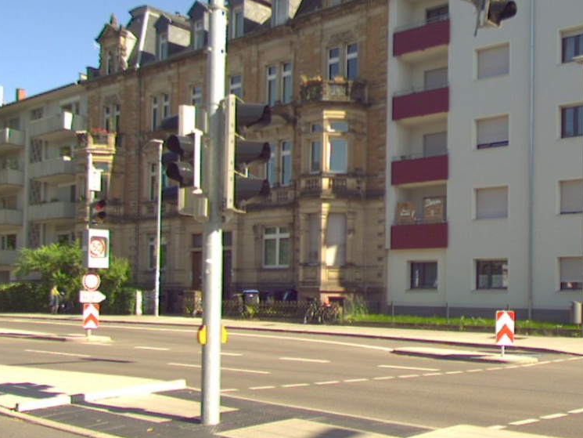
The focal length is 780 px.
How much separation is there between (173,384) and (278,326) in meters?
21.7

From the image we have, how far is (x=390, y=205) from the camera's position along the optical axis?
111 feet

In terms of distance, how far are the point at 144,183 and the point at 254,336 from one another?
21.0 metres

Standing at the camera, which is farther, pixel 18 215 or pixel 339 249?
pixel 18 215

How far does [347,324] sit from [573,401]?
21124 millimetres

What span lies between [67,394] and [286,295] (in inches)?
1118

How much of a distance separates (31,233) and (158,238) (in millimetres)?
14522

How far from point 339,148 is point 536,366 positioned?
2051 centimetres

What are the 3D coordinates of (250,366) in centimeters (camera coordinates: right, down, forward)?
(-83, 296, 1615)

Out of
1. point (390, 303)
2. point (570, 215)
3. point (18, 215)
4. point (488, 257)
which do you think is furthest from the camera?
point (18, 215)

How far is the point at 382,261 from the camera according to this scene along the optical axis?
3368 centimetres

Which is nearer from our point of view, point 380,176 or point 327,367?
point 327,367

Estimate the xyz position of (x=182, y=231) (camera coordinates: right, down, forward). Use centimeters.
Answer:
(-595, 70, 4405)

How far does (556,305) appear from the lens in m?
27.7

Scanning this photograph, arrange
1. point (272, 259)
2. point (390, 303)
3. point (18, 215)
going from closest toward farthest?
point (390, 303) < point (272, 259) < point (18, 215)

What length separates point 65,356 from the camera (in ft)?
63.5

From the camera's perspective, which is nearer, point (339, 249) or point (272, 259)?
point (339, 249)

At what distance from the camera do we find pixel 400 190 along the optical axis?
34076 millimetres

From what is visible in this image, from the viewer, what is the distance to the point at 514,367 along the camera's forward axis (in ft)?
52.9

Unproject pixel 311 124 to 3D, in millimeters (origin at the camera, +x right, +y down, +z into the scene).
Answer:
(932, -4062, 35206)

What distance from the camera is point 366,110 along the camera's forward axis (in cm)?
3486

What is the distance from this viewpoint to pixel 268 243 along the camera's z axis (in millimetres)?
40081

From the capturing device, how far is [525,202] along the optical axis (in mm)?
29051
